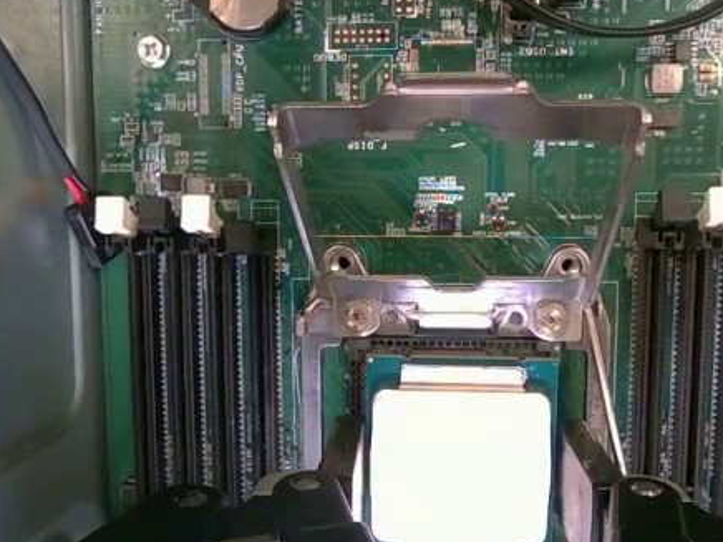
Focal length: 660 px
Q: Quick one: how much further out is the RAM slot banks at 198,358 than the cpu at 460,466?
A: About 2.5 centimeters.
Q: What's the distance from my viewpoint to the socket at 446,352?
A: About 15.8 centimeters.
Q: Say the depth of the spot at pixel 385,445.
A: About 14.8 centimeters.
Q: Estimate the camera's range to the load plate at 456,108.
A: About 10.0 centimeters.
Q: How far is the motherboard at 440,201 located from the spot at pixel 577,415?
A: About 6.3 centimeters.
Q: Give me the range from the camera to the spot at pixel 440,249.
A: About 16.2 centimeters.
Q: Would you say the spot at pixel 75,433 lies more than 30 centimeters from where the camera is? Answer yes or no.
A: No.
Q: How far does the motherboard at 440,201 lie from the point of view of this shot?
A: About 16.0 centimeters.
